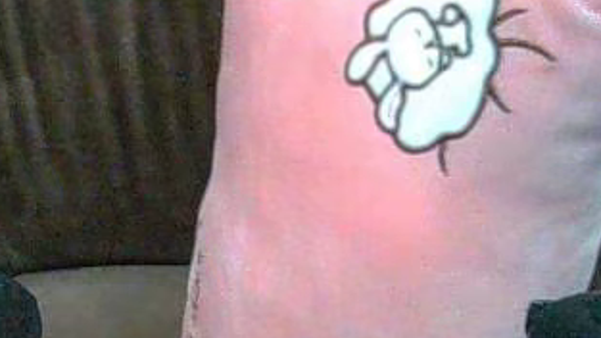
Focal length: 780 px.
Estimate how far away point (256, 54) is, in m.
0.469
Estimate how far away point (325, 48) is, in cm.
42.7
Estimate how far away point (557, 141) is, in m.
0.370
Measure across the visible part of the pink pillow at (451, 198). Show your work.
Real size: about 24.1 cm
Edge pixels: (218, 113), (599, 252)
Size in the image = sqrt((599 - 218)^2 + (252 - 113)^2) = 406 px
